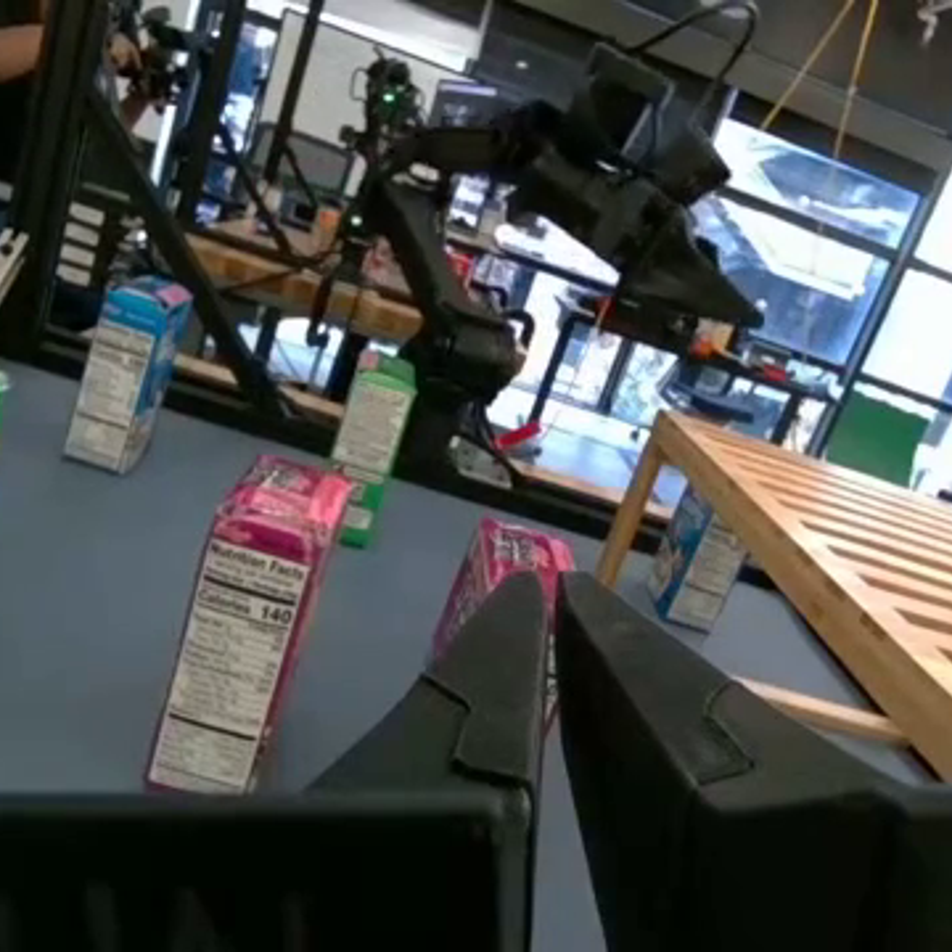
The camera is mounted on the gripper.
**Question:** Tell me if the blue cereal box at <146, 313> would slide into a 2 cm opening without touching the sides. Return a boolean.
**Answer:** false

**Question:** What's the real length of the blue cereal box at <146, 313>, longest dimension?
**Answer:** approximately 12.9 cm

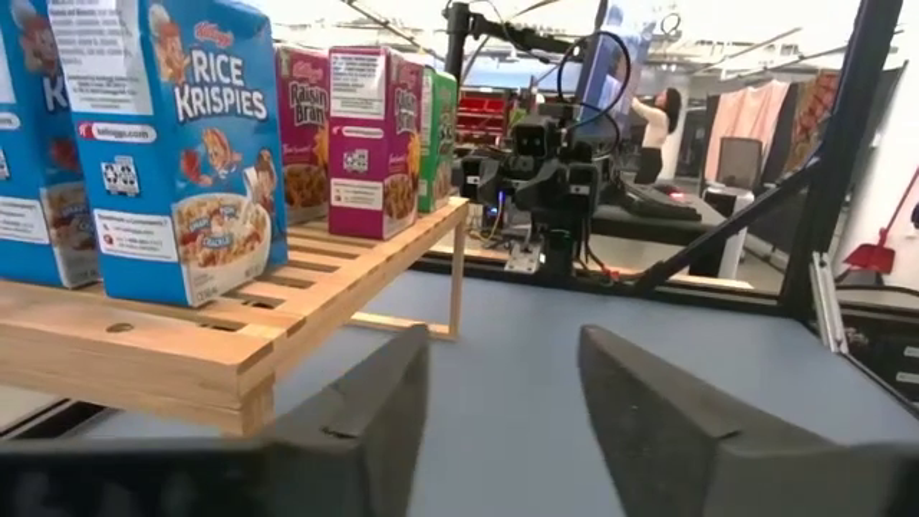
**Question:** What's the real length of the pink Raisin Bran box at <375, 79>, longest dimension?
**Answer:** approximately 11.7 cm

